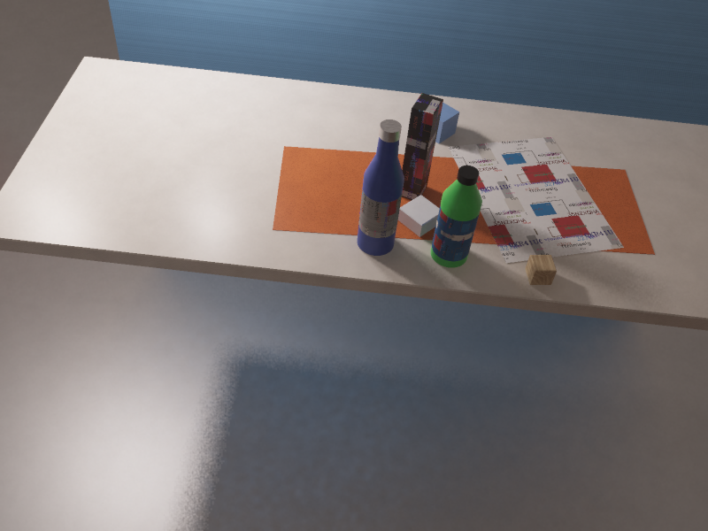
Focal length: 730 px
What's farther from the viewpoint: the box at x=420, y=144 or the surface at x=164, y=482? surface at x=164, y=482
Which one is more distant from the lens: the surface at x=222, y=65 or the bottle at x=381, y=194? surface at x=222, y=65
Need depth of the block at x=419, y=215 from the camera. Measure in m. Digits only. 1.19
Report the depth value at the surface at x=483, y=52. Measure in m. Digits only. 1.61
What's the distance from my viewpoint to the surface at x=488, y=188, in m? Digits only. 1.29
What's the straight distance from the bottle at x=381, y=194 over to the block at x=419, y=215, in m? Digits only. 0.14
